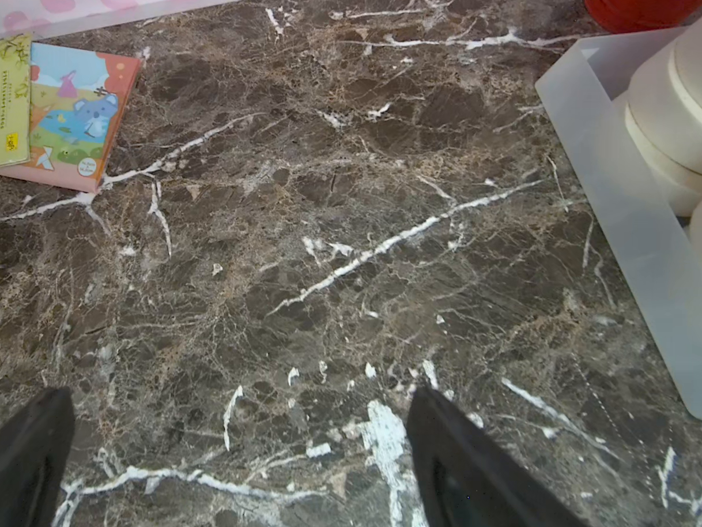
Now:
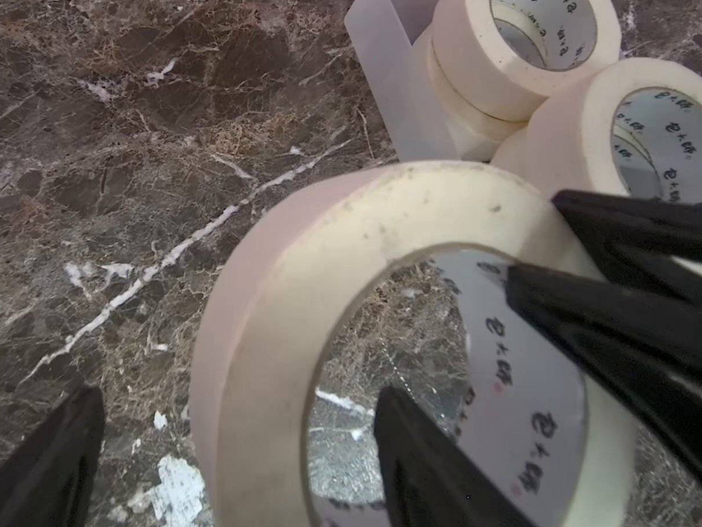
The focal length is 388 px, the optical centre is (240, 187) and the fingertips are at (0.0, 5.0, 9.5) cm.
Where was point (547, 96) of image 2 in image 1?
out of view
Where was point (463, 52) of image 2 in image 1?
[664, 112]
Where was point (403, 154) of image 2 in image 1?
[591, 199]
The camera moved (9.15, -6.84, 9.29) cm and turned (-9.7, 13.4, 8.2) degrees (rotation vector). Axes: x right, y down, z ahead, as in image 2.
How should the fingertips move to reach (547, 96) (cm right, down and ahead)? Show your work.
Same point in image 1: out of view, so can't triangulate
Depth ≈ 24.5 cm
Right of the camera ≈ 19.4 cm
Down from the camera ≈ -5.4 cm
Offset = (right, down, depth) - fingertips = (19.4, -5.4, 24.5) - (0.0, 5.0, 9.5) = (19.4, -10.4, 15.0) cm
Between the fingers? no
